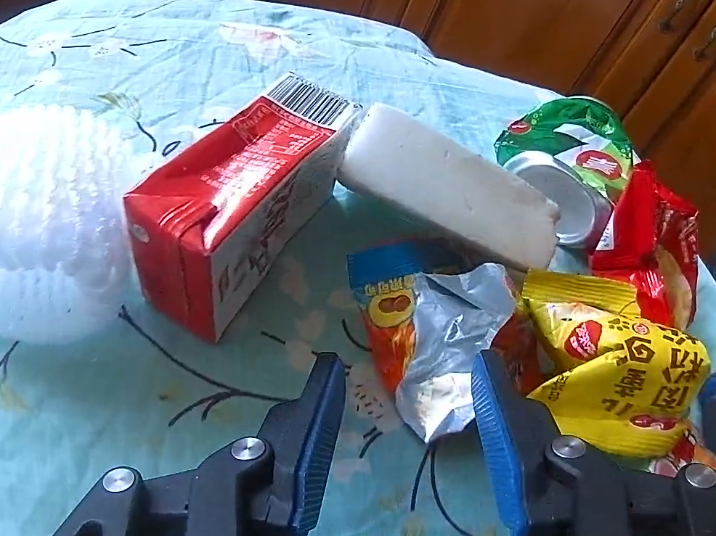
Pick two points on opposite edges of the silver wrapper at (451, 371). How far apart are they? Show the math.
True size: about 5.1 cm
Edges: (440, 436), (468, 272)
Apparent size = sqrt((468 - 440)^2 + (436 - 272)^2) = 166 px
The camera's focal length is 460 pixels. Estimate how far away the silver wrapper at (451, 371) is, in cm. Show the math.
Depth = focal length * true size / apparent size = 460 * 5.1 / 166 = 14.1 cm
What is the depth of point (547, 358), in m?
0.139
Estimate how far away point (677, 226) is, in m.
0.184
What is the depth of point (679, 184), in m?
0.663
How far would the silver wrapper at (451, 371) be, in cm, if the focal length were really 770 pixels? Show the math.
Depth = focal length * true size / apparent size = 770 * 5.1 / 166 = 23.7 cm
